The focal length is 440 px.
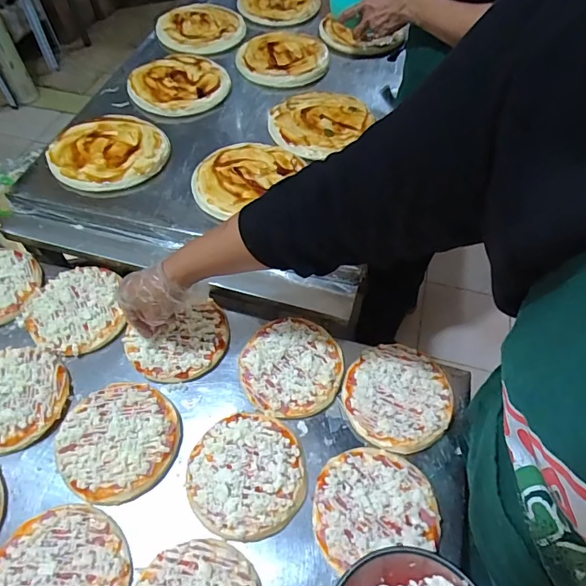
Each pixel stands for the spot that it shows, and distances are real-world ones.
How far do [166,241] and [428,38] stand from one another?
0.567 meters

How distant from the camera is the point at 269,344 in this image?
2.076 ft

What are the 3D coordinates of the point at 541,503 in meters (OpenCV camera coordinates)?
(0.156, 0.132, 0.272)

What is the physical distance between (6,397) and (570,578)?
0.647m

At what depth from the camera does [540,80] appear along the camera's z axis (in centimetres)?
18.7

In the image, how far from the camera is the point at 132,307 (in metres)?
0.556

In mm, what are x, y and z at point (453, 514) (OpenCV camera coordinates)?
(198, 273, 537)

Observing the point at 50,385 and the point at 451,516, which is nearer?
the point at 451,516

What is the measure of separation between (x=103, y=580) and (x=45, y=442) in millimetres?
194

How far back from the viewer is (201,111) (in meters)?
0.878

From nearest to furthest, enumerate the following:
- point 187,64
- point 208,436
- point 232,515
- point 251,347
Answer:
point 232,515, point 208,436, point 251,347, point 187,64

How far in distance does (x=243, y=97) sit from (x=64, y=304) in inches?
21.27

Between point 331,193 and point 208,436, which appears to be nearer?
point 331,193

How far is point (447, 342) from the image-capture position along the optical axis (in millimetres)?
1494

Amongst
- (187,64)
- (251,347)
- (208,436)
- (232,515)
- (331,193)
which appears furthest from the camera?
(187,64)

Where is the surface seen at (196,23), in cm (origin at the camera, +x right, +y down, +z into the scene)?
(-23.6, -66.2, 106.4)

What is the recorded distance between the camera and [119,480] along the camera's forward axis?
543 mm

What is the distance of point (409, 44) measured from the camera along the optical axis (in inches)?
32.41

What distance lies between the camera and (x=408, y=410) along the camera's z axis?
1.931 feet

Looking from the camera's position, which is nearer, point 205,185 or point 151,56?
point 205,185

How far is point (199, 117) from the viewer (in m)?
0.871

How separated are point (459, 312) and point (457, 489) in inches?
43.43

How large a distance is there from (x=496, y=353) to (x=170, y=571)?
1.248 m
